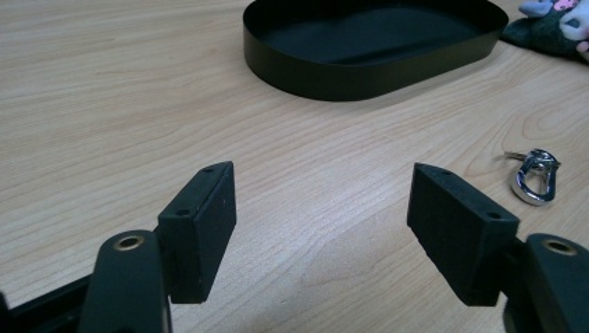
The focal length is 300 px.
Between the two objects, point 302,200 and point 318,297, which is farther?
point 302,200

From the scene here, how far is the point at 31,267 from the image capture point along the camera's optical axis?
0.437 feet

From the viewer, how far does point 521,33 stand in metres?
0.331

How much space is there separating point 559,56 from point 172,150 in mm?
405

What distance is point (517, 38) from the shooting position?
1.092 feet

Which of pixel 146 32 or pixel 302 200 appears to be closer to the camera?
pixel 302 200

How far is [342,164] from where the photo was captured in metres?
0.190

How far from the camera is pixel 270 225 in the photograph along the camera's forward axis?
15.6cm

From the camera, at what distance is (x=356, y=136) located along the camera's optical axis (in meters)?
0.209

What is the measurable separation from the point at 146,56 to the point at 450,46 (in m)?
0.265

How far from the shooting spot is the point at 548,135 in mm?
227

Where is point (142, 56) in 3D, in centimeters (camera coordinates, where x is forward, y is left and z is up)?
(26.4, 13.4, 9.8)

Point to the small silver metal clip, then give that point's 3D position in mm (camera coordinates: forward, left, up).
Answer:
(534, 178), at (193, -155, -7)

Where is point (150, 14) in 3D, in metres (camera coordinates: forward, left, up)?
(0.325, 0.157, 0.166)

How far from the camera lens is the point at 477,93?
0.260 m

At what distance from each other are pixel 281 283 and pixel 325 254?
0.085 feet

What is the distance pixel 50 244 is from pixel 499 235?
178 millimetres

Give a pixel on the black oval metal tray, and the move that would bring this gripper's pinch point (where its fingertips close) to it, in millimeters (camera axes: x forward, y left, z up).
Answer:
(375,42), offset (198, -74, 137)

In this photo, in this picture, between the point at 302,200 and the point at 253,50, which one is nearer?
the point at 302,200
